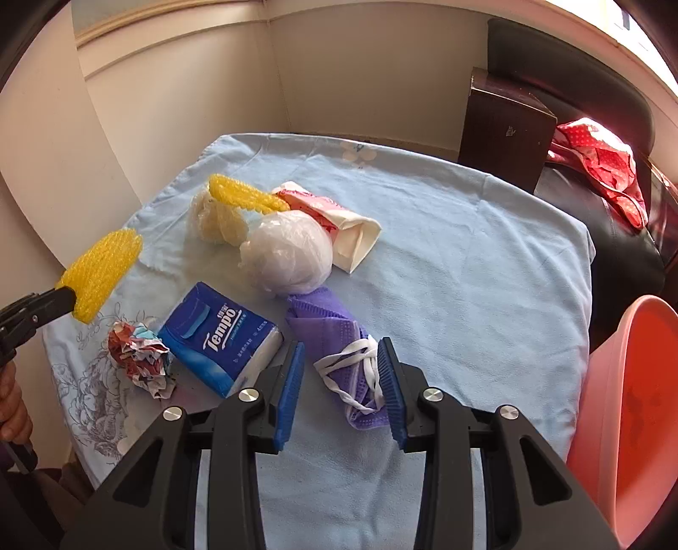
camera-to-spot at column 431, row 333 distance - 16cm
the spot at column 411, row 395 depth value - 8cm
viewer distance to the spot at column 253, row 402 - 7cm
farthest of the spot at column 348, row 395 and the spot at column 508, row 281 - The spot at column 508, row 281
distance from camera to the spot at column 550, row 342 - 14cm
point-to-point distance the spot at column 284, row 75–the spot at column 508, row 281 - 144cm
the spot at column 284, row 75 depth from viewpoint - 104cm
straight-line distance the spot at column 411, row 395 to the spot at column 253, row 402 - 5cm
